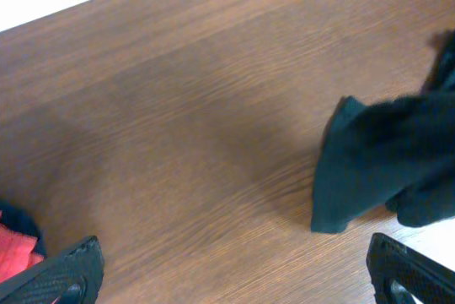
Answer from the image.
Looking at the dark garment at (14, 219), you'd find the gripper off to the right in this shot.
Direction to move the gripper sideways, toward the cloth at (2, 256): left.
